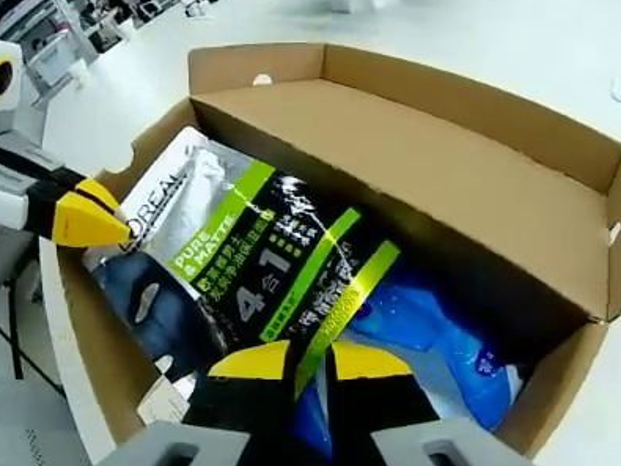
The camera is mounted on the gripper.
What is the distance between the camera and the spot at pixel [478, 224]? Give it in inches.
4.5 in

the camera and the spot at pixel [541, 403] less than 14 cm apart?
Yes

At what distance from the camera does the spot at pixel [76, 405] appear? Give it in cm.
20.9 cm

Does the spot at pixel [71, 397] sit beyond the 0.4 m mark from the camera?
No

